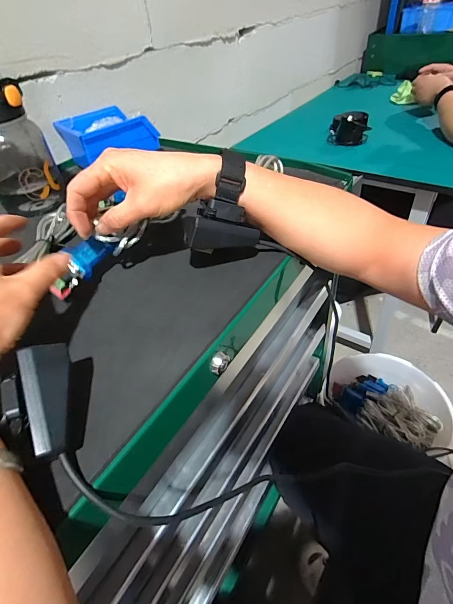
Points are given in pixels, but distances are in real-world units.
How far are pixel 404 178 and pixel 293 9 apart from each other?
0.69m

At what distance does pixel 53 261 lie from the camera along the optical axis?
11.09 inches

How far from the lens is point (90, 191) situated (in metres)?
0.31

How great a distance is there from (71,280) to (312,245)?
243 millimetres

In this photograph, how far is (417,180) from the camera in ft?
2.41

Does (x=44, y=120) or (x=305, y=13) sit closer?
(x=44, y=120)

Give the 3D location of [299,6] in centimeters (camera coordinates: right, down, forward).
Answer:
(22.6, -92.0, 102.2)

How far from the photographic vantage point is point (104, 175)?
0.30 m

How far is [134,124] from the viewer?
1.835ft

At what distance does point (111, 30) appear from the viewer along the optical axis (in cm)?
59.8

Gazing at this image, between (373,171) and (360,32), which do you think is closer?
(373,171)

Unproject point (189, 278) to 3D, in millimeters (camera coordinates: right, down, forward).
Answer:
(-38, -25, 355)

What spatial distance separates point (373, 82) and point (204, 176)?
1421 millimetres

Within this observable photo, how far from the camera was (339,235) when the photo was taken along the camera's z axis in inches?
13.39

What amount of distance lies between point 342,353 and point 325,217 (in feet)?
3.67

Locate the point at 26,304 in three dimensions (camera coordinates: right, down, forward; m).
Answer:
(-0.137, 0.001, 0.241)

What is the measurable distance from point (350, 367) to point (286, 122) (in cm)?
79.4

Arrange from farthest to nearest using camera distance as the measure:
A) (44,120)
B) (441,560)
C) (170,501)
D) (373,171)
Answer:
1. (373,171)
2. (44,120)
3. (170,501)
4. (441,560)

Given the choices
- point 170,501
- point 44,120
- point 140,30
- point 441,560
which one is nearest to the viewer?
point 441,560

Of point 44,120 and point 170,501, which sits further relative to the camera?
point 44,120

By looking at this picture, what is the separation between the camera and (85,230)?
0.32 metres

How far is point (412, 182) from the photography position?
741 millimetres

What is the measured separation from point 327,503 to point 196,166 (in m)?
0.56
